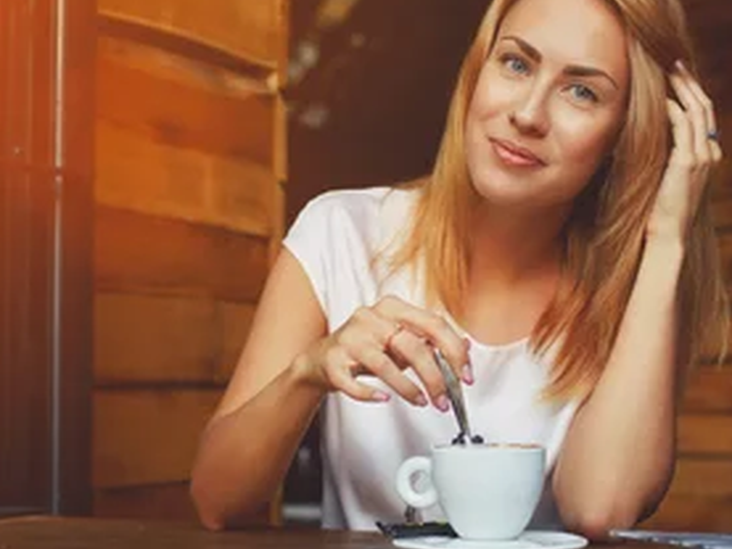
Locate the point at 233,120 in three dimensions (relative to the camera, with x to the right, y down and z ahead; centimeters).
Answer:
(-22, -25, 245)

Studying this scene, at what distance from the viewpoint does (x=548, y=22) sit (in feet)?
6.47

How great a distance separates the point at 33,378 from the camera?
2.06 metres

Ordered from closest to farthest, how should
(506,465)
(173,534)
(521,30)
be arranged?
1. (506,465)
2. (173,534)
3. (521,30)

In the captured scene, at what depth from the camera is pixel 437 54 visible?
20.5ft

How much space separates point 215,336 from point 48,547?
974mm

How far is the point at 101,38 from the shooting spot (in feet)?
7.05

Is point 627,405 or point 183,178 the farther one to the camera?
point 183,178

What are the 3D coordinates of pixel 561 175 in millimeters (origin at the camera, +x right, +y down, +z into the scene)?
(255, -129, 1957)

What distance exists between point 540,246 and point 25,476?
0.78 meters

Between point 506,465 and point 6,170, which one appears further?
point 6,170

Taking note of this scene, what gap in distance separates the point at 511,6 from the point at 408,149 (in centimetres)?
452

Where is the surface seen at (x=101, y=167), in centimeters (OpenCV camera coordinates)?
(-38, -15, 215)

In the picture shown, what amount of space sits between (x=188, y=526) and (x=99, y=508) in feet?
1.71

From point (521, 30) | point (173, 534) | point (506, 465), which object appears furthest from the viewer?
point (521, 30)

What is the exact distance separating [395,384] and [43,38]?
93 cm

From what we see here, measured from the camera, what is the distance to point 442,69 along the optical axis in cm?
631

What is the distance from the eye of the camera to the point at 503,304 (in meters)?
2.04

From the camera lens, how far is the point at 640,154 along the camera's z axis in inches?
79.1

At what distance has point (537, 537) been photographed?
51.3 inches

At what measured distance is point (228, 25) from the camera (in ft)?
7.95

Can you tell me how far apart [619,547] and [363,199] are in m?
0.81

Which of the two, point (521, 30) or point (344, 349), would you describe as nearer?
point (344, 349)
